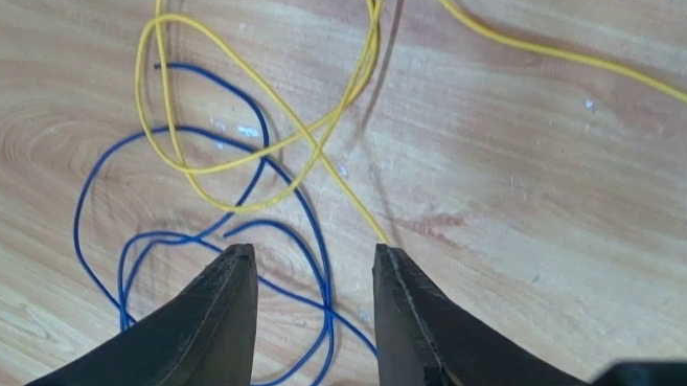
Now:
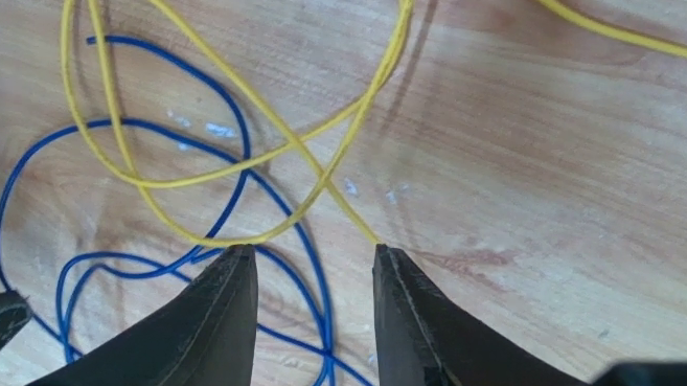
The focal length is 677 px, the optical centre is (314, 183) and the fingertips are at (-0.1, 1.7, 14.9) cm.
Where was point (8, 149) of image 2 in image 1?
[90, 155]
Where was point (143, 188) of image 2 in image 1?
[189, 174]
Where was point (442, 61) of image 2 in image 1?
[403, 70]
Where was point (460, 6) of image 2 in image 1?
[413, 31]
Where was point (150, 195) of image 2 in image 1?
[193, 178]
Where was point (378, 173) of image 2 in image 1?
[361, 157]
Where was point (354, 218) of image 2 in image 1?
[346, 195]
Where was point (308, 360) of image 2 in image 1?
[313, 319]
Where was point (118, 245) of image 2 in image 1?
[167, 227]
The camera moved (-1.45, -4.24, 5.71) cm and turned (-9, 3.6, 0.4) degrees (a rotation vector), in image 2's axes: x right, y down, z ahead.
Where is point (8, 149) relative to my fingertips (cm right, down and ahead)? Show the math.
Match in image 1: (90, 155)
Lens distortion: small
Without the rotation = (90, 155) rotated by (9, -3.6, -0.4) degrees = (36, 47)
Disparity in y = 47 - 149 = -102 px
Pixels from centre = 47 - 183 = -136 px
Depth = (focal length * move down - pixels from centre * move ahead) / disparity = (677 * (-4.24) - (-136) * 5.71) / (-102) = (-2870.48 - (-776.56)) / (-102) = -2093.92 / (-102) = 20.5 cm
Right of the camera = (x - centre x) * depth / focal length = (8 - 314) * 20.5 / 677 = -9.3 cm
Down from the camera = (y - centre y) * depth / focal length = (149 - 183) * 20.5 / 677 = -1.0 cm
Offset = (right, down, depth) - fingertips = (-9.3, -1.0, 20.5) - (-0.1, 1.7, 14.9) = (-9.2, -2.7, 5.6) cm
Would the fingertips close on that exact spot? no
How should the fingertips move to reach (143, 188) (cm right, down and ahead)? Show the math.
Match in image 1: (189, 174)
Lens distortion: small
Without the rotation = (189, 174) rotated by (9, -3.6, -0.4) degrees = (142, 67)
Disparity in y = 67 - 188 = -121 px
Pixels from centre = 67 - 183 = -116 px
Depth = (focal length * move down - pixels from centre * move ahead) / disparity = (677 * (-4.24) - (-116) * 5.71) / (-121) = (-2870.48 - (-662.36)) / (-121) = -2208.12 / (-121) = 18.2 cm
Right of the camera = (x - centre x) * depth / focal length = (143 - 314) * 18.2 / 677 = -4.6 cm
Down from the camera = (y - centre y) * depth / focal length = (188 - 183) * 18.2 / 677 = 0.1 cm
Offset = (right, down, depth) - fingertips = (-4.6, 0.1, 18.2) - (-0.1, 1.7, 14.9) = (-4.5, -1.6, 3.3) cm
Would the fingertips close on that exact spot? no
